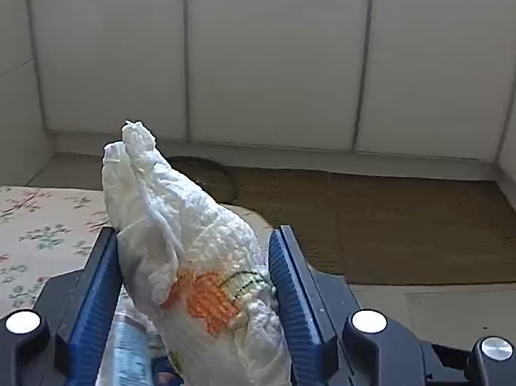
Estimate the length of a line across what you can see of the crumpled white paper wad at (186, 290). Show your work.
Actual size ~ 3.5 cm
Endpoints: (145, 316), (261, 245)
Apparent size = sqrt((261 - 145)**2 + (316 - 245)**2) = 136 px
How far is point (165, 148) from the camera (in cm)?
111.5
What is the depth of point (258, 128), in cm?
102.7
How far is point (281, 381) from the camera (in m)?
0.091
